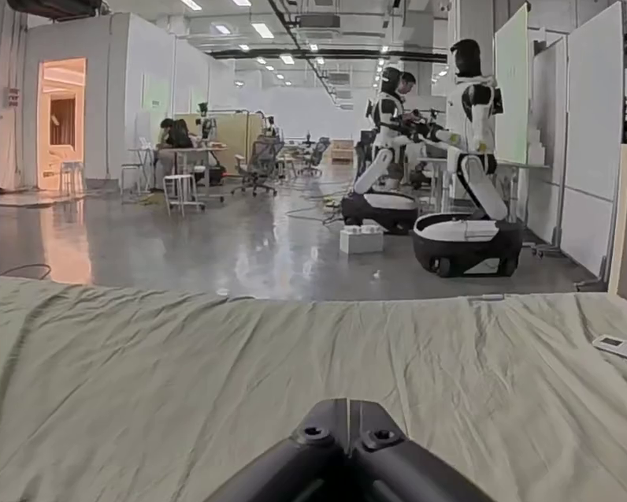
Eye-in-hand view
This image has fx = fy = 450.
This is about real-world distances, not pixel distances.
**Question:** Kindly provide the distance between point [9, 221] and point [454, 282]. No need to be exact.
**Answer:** Around 500 cm.

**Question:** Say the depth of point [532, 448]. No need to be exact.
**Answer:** Roughly 47 cm from the viewpoint.

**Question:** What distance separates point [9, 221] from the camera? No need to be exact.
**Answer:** 465 cm.

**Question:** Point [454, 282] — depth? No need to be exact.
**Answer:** Close to 270 cm.

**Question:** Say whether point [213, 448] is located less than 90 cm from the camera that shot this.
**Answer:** Yep

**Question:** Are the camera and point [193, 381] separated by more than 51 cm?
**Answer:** Yep

